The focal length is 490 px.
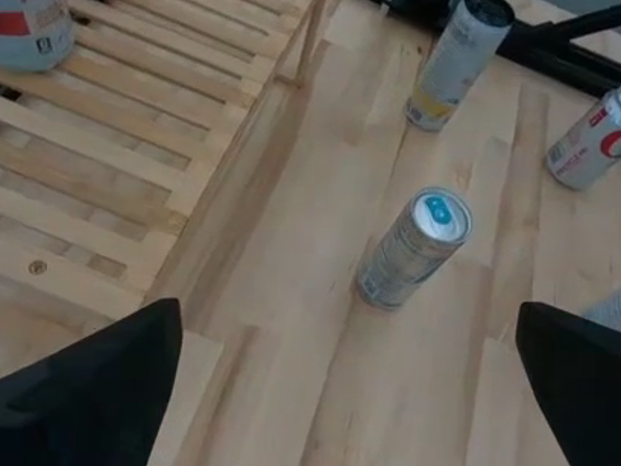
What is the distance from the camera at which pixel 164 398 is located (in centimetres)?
9.3

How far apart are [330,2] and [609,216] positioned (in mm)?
466

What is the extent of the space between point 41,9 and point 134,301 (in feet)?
0.573

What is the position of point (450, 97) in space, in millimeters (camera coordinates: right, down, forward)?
(156, -151, 549)

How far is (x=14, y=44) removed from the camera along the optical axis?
28.9 centimetres

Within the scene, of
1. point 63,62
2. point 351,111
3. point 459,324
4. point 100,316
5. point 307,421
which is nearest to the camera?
point 100,316

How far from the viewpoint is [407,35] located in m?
0.690

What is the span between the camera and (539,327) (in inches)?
3.97

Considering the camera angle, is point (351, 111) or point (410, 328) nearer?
point (410, 328)

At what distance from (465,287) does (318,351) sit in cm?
17.5

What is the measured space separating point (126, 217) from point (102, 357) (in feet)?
0.723

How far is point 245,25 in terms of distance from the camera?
379 mm

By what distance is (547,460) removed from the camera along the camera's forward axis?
17.19 inches

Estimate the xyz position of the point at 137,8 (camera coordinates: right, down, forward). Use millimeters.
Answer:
(-126, -164, 362)

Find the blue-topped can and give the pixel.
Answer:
[413, 249]

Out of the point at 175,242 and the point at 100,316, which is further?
the point at 175,242

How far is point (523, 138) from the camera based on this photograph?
0.639m

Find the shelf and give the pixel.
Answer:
[119,134]

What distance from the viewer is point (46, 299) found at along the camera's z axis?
25.8 centimetres
